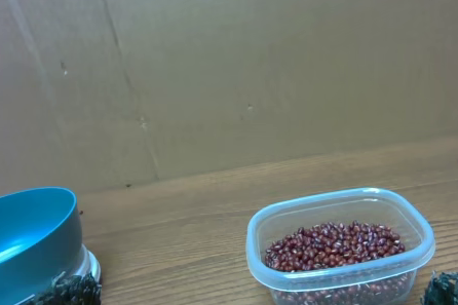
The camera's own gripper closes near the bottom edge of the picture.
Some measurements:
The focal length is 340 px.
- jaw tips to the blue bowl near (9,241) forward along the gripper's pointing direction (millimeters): 252
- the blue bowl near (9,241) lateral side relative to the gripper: left
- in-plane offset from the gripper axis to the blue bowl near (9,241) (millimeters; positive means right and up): -306, -170
